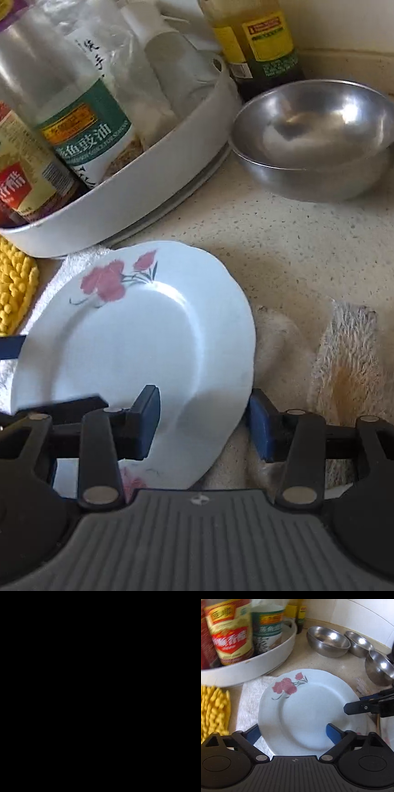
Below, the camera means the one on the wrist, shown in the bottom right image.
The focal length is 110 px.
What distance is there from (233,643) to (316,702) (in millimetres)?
149

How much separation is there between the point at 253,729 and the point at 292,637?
175mm

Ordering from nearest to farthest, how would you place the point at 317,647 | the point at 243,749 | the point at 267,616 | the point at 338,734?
the point at 243,749 < the point at 338,734 < the point at 267,616 < the point at 317,647

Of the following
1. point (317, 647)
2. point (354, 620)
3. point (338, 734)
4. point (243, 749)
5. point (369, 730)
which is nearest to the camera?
point (243, 749)

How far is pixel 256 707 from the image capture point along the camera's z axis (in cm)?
16.3

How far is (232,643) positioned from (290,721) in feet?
0.439

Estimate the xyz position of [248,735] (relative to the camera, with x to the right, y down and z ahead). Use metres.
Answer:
(-0.048, 0.039, 0.096)

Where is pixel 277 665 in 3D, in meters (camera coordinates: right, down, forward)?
(-0.040, -0.060, 0.216)

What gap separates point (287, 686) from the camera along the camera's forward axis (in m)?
0.169

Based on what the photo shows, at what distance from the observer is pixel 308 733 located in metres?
0.144

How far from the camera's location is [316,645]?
230 millimetres

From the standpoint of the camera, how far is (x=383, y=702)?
0.328 feet

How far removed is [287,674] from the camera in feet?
0.577

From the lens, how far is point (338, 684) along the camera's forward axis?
0.183m

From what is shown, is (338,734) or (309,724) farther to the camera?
(309,724)

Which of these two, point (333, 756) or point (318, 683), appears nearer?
point (333, 756)

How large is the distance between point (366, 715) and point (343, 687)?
0.066 m

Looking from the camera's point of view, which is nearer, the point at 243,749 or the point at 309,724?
the point at 243,749

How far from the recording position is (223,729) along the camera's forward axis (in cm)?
12.9

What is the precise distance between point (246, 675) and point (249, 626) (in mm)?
79

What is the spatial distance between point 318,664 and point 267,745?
202 mm

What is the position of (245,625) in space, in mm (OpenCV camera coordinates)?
(-67, -93, 112)

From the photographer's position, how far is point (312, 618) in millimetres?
334
